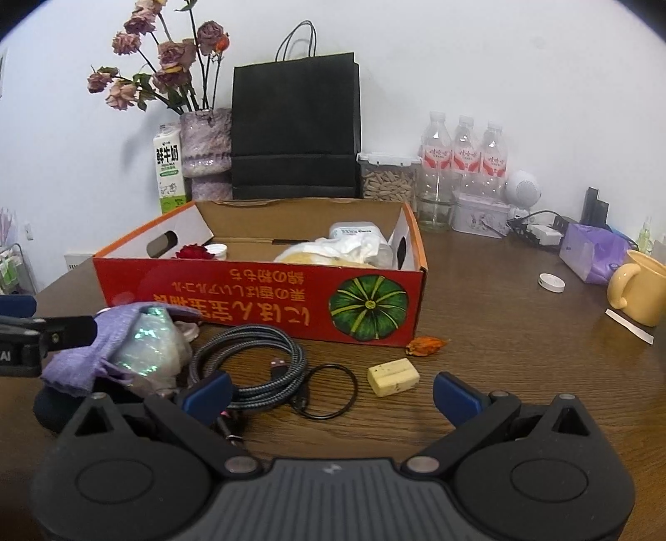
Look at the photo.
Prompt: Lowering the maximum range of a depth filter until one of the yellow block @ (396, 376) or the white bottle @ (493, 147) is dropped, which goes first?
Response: the white bottle

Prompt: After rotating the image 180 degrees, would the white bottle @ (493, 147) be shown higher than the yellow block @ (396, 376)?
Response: no

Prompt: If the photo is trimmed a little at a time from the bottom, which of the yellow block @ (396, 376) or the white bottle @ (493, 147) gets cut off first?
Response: the yellow block

